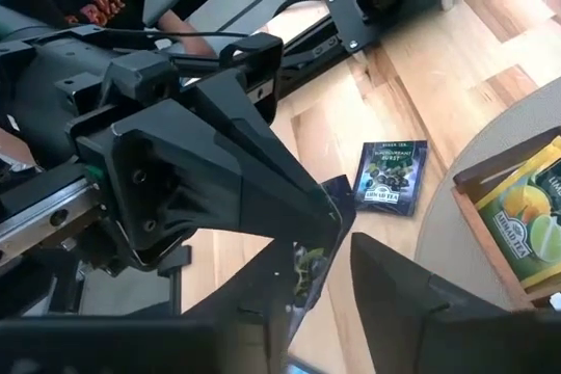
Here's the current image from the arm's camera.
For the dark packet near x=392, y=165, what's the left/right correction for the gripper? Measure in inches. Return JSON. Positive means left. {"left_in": -3.3}
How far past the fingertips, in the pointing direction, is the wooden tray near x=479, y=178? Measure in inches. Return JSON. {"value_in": 4.5}
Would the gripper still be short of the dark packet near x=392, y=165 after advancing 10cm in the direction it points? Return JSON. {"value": true}
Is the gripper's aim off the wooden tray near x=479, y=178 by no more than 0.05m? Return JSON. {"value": false}
